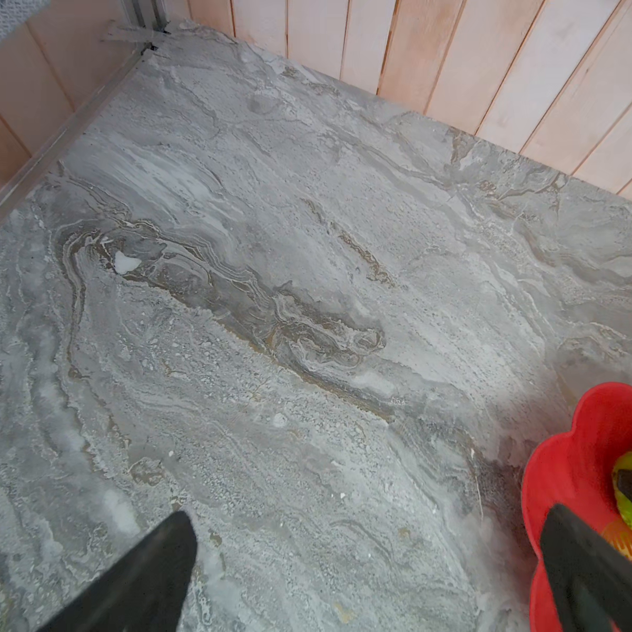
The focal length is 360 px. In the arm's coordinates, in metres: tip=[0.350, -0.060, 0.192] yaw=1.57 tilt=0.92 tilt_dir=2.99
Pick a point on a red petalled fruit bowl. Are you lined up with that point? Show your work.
Red petalled fruit bowl: at (621, 422)
Going straight down, the gripper lands at: (316, 513)
Gap right in the picture ≈ 0.248 m
Gap up in the picture ≈ 0.062 m
Picture right, in the arm's axes = (cos(yaw), sin(yaw)) = (cos(1.57), sin(1.57)) = (0.001, 1.000)
Picture up, in the arm's axes = (-sin(yaw), cos(yaw)) = (-1.000, 0.001)
Move = gap right × picture right + gap up × picture up = 0.248 × (0.001, 1.000) + 0.062 × (-1.000, 0.001) = (-0.062, 0.248) m
Goal = tip + move = (0.350, -0.060) + (-0.062, 0.248) = (0.288, 0.188) m
Length of the move = √((-0.062)² + 0.248²) = 0.256 m
Lined up (within 0.02 m)? 0.256 ≥ 0.02, so no
